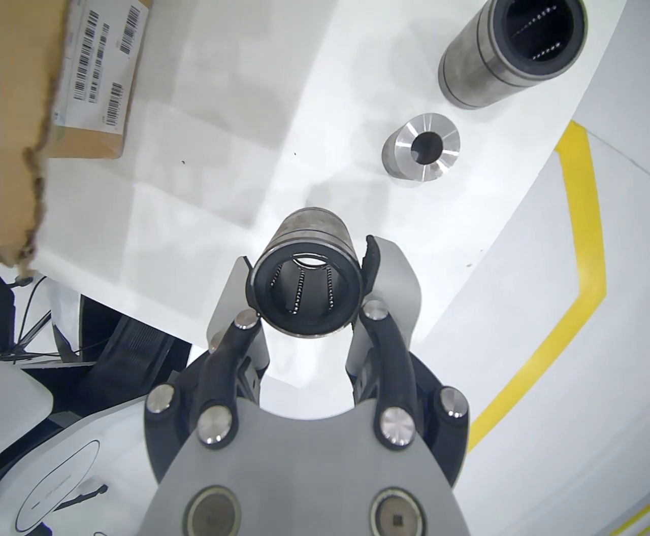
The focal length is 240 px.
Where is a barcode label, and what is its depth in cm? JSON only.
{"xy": [102, 66], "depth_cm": 15.5}
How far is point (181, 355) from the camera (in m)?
0.647
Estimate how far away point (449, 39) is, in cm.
15.6
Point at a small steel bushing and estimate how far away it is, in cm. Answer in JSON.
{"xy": [420, 147], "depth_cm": 14.3}
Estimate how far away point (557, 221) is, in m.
0.720
